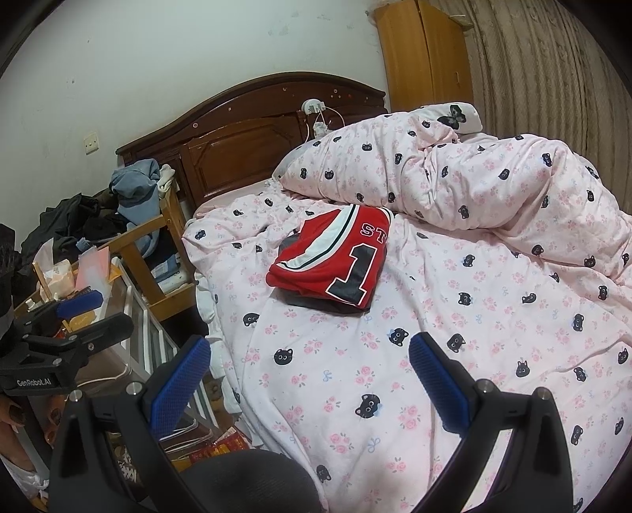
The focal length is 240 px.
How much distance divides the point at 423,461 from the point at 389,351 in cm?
16.3

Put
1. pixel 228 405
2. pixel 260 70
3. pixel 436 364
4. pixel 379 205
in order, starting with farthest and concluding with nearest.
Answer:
1. pixel 260 70
2. pixel 379 205
3. pixel 228 405
4. pixel 436 364

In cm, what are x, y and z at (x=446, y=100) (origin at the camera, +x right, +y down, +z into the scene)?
(92.5, -113.2, 118.1)

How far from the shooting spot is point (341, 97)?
1273 mm

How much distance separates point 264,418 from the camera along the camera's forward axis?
0.287 m

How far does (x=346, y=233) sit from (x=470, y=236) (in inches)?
13.19

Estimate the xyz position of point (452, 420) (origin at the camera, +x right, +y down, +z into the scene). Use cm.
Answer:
(5.3, 5.8, 6.6)

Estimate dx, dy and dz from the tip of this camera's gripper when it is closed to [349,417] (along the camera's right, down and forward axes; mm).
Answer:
(45, 141, 116)

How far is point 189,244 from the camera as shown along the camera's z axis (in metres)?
0.599

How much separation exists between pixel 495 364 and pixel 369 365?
0.187m

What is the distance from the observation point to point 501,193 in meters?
0.384

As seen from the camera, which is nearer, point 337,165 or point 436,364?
point 436,364

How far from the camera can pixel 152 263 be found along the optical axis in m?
0.777

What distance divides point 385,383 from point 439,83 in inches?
68.63

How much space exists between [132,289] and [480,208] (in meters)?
0.895

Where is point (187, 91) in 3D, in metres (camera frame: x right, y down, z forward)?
(-0.627, -0.897, 0.894)

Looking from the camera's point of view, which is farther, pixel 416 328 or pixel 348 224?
pixel 348 224

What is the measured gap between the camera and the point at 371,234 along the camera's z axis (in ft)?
1.459

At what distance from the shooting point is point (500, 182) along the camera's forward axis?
0.381 metres

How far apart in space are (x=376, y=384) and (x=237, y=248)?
0.474 metres

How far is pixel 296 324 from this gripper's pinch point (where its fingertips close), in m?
0.264

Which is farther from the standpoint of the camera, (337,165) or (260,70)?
(260,70)

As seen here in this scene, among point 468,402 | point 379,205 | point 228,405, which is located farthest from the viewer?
point 379,205

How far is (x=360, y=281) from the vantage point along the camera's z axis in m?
0.382

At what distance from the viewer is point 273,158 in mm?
1227

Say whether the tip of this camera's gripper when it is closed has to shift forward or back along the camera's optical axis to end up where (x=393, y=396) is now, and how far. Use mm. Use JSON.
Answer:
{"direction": "forward", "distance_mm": 125}

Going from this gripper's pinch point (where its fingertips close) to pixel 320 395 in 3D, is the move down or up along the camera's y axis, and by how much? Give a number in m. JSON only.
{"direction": "down", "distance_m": 0.126}
